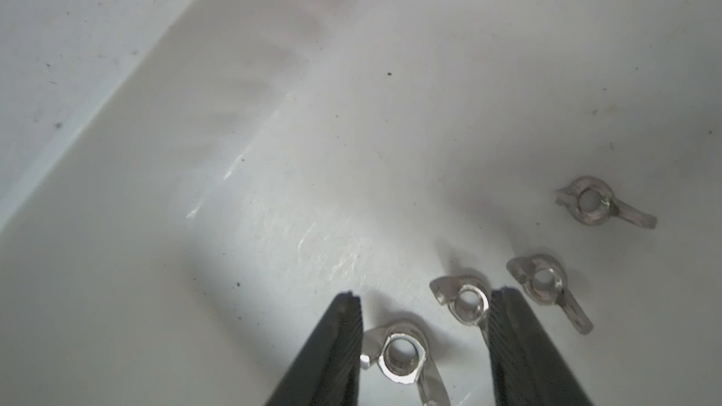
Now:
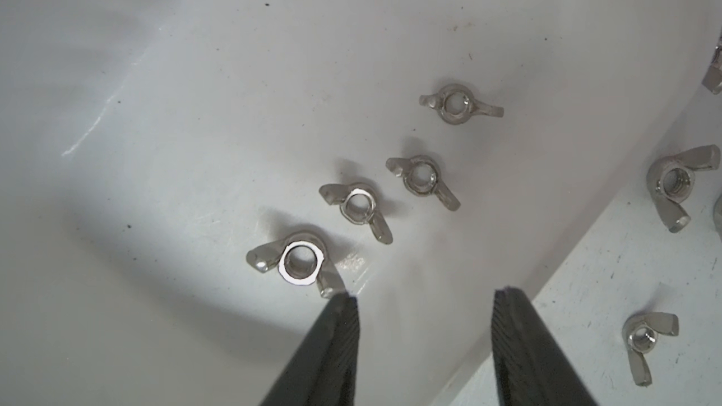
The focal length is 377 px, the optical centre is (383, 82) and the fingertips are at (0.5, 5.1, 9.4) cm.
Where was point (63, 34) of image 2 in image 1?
[205, 100]
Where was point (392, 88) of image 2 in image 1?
[516, 173]
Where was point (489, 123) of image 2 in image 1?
[631, 230]
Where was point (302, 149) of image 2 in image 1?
[412, 229]
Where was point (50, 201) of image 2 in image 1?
[173, 250]
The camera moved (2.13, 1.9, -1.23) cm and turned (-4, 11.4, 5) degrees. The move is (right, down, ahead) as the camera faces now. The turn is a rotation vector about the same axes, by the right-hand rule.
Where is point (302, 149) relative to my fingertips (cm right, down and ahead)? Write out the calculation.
Match in image 1: (412, 229)
Lens distortion: small, but non-square pixels can throw off triangulation
Depth by eye: about 15.9 cm
Right of the camera: about -3.4 cm
Down from the camera: about 2.6 cm
From the fingertips = (right, down, depth) - fingertips = (-3.4, 2.6, 15.9) - (0.5, 5.1, 9.4) = (-3.9, -2.5, 6.5) cm
Would the fingertips close on that exact spot? no
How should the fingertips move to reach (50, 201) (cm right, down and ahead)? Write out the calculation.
Match in image 1: (173, 250)
Lens distortion: small
Corrected for the turn = (173, 250) rotated by (4, -11.4, -5) degrees = (88, 263)
Parallax in y = 263 - 201 = 62 px
Pixels from centre = 263 - 82 = 181 px
Depth = (focal length * move down - pixels from centre * move ahead) / parallax = (377 * 1.9 - 181 * (-1.23)) / 62 = (716.3 - (-222.63)) / 62 = 938.93 / 62 = 15.1 cm
Right of the camera: about -13.4 cm
Down from the camera: about 4.4 cm
From the fingertips = (right, down, depth) - fingertips = (-13.4, 4.4, 15.1) - (0.5, 5.1, 9.4) = (-13.9, -0.7, 5.7) cm
Would the fingertips close on that exact spot? no
